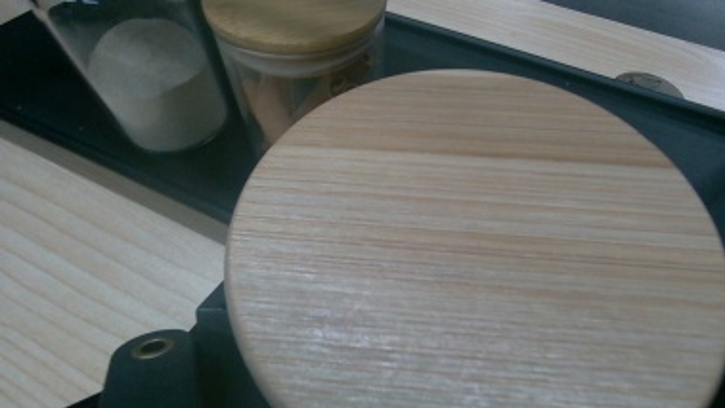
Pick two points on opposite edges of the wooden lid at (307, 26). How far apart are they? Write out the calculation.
Real span ≈ 5.4 cm
Opposite edges: (213, 26), (372, 26)
Span in the image = 372 − 213 = 159 px
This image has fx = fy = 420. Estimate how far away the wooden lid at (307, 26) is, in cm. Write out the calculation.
Depth = focal length × real span / span in the image = 420 × 5.4 / 159 = 14.3 cm
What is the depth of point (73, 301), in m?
0.189
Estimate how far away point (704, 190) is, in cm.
22.4
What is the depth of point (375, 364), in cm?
4.6
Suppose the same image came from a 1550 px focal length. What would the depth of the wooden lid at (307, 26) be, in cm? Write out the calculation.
Depth = focal length × real span / span in the image = 1550 × 5.4 / 159 = 52.6 cm
